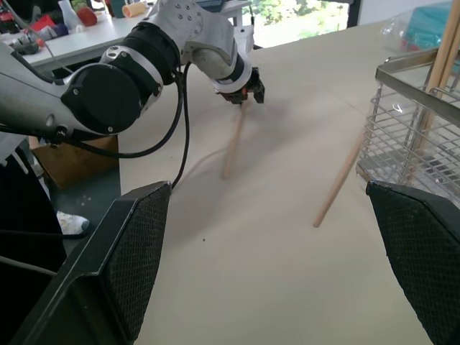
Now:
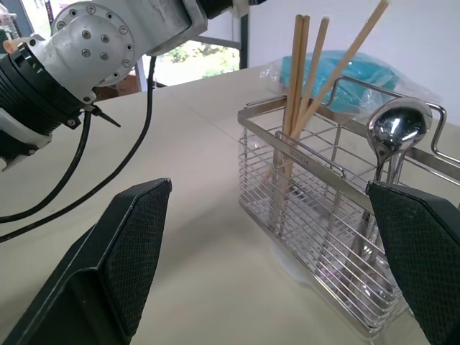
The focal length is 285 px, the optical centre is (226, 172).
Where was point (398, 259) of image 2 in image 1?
on the gripper
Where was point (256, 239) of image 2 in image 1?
hidden
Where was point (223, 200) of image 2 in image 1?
[339, 165]
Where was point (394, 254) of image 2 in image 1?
on the gripper
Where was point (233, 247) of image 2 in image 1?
[350, 214]
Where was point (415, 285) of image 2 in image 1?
on the gripper
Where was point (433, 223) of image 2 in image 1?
on the gripper
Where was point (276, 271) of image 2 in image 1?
hidden
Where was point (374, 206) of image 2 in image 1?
on the gripper
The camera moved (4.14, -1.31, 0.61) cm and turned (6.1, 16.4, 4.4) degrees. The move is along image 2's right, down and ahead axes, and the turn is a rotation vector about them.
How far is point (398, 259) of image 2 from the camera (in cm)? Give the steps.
Same point in image 1: it moves with the camera, so can't triangulate
Depth by eye ≈ 8.2 cm
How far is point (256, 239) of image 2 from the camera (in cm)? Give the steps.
Same point in image 1: hidden, so can't triangulate
Depth by eye ≈ 33.4 cm
